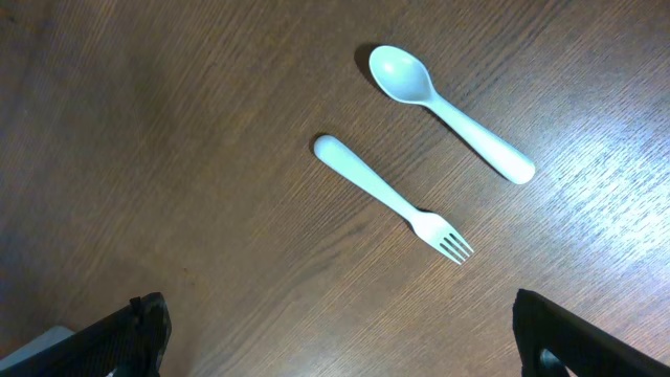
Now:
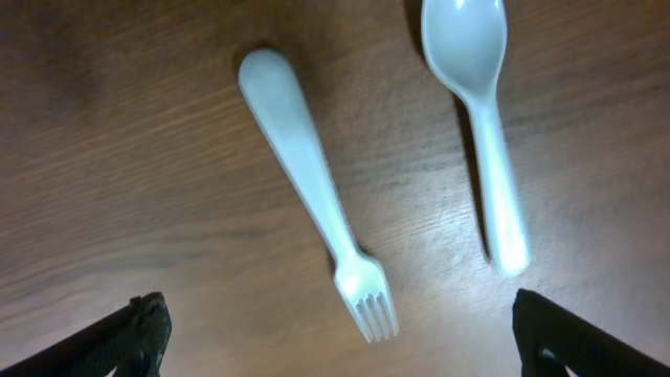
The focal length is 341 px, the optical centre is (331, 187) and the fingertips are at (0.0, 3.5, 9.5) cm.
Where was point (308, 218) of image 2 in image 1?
[383, 205]
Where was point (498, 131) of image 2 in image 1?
[454, 109]
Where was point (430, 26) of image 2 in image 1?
[382, 83]
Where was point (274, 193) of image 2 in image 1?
[359, 200]
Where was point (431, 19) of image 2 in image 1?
[380, 79]
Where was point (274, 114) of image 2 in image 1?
[338, 161]
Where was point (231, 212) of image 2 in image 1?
[343, 221]
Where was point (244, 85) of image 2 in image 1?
[319, 156]
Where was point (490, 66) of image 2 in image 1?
[425, 84]
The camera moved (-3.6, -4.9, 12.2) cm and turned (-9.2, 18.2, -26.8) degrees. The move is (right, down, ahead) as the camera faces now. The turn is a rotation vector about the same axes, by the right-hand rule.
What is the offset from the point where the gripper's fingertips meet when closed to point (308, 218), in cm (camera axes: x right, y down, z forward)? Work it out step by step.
Same point in image 1: (383, 205)
Lens distortion: small
With the camera's turn undone = (383, 205) rotated by (9.2, -18.2, 26.8) degrees = (276, 148)
Parallax in y = 148 - 218 = -70 px
Pixels from centre = 148 - 187 = -39 px
Depth = (focal length * move down - pixels from centre * move ahead) / parallax = (341 * (-4.9) - (-39) * 12.2) / (-70) = (-1670.9 - (-475.8)) / (-70) = -1195.1 / (-70) = 17.1 cm
Right of the camera = (x - centre x) * depth / focal length = (308 - 331) * 17.1 / 341 = -1.2 cm
Down from the camera = (y - centre y) * depth / focal length = (218 - 187) * 17.1 / 341 = 1.6 cm
From the fingertips = (right, down, depth) - fingertips = (-1.2, 1.6, 17.1) - (0.0, 3.5, 9.5) = (-1.2, -1.9, 7.6) cm
Between the fingers? no
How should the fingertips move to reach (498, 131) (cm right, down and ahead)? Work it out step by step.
Same point in image 1: (454, 109)
Lens distortion: small
With the camera's turn undone = (454, 109) rotated by (9.2, -18.2, 26.8) degrees = (379, 97)
Parallax in x = 379 - 498 = -119 px
Pixels from centre = 379 - 331 = 48 px
Depth = (focal length * move right - pixels from centre * move ahead) / parallax = (341 * (-3.6) - 48 * 12.2) / (-119) = (-1227.6 - 585.6) / (-119) = -1813.2 / (-119) = 15.2 cm
Right of the camera = (x - centre x) * depth / focal length = (498 - 331) * 15.2 / 341 = 7.4 cm
Down from the camera = (y - centre y) * depth / focal length = (131 - 187) * 15.2 / 341 = -2.5 cm
From the fingertips = (right, down, depth) - fingertips = (7.4, -2.5, 15.2) - (0.0, 3.5, 9.5) = (7.4, -6.0, 5.7) cm
Between the fingers? no
